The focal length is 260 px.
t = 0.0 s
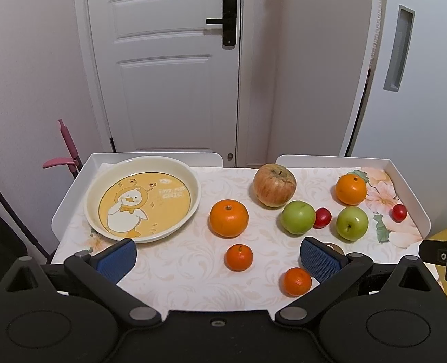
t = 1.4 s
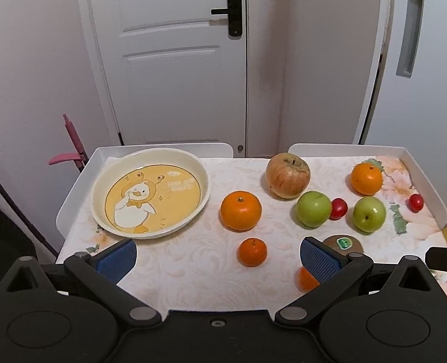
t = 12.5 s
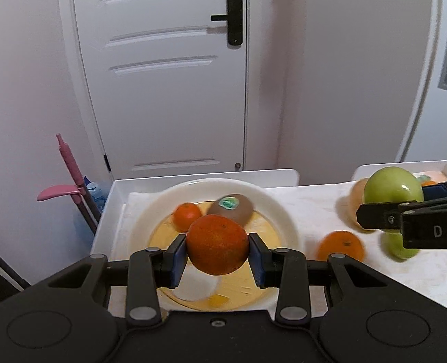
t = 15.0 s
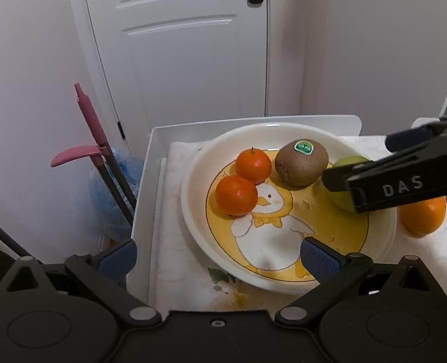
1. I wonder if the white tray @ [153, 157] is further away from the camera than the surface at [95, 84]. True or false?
false
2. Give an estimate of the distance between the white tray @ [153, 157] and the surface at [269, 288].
around 7.0 in
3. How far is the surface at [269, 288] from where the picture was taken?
around 6.2 in
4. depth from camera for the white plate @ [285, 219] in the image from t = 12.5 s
around 12.0 in
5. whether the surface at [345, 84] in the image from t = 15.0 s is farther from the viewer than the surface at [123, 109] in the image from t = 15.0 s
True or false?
false
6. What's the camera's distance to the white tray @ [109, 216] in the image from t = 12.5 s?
around 12.0 in
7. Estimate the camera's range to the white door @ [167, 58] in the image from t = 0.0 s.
around 45.6 in
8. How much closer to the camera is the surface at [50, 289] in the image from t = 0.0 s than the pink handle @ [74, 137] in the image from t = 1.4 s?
19.5 in
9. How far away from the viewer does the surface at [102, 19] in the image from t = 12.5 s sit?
around 33.8 in
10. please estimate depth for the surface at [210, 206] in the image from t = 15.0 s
around 9.5 in
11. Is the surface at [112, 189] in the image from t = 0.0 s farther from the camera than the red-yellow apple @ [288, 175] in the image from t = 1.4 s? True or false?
true
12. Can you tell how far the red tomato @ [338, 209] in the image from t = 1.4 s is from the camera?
around 14.3 in
